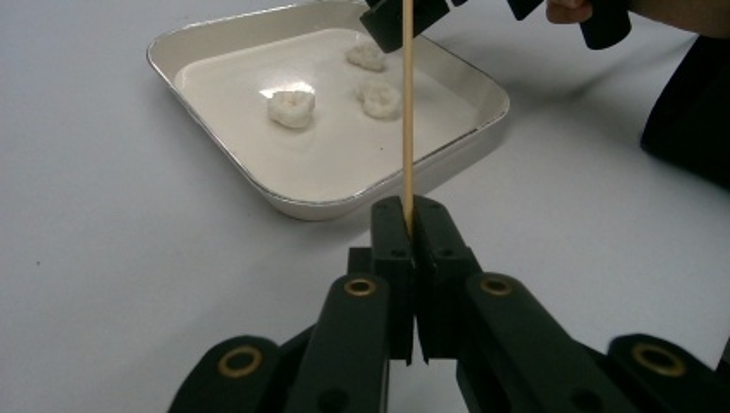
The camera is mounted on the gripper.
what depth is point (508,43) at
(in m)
0.291 meters or so.

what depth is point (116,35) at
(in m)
0.225 meters or so.

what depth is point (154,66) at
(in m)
0.176 meters or so.

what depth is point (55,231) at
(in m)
0.135 meters or so.

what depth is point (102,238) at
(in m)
0.136 meters or so.

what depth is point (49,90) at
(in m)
0.184 meters or so.

